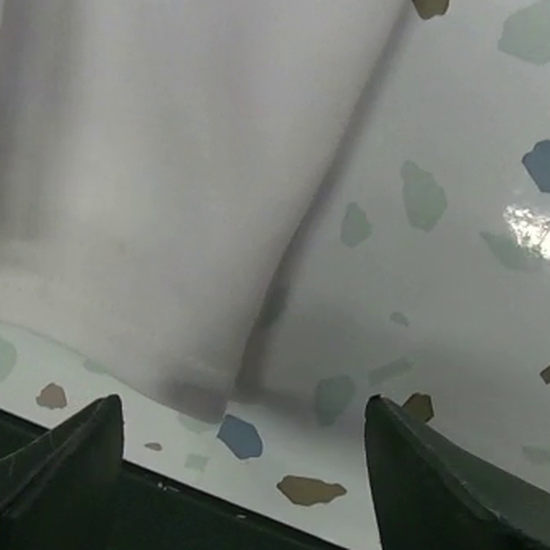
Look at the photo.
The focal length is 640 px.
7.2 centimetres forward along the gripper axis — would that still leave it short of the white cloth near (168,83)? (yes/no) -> No.
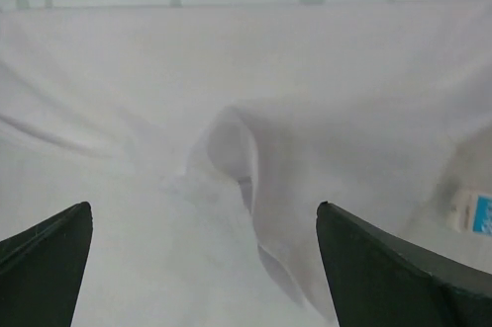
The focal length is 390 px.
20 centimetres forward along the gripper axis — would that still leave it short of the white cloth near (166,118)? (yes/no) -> No.
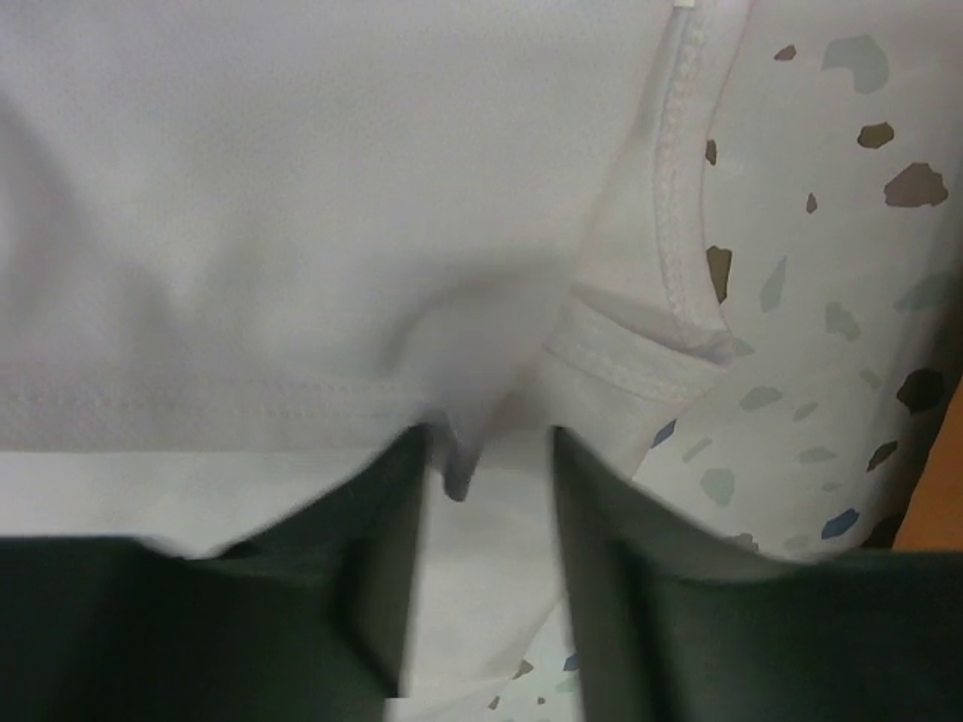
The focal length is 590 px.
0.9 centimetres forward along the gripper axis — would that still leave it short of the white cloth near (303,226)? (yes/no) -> Yes.
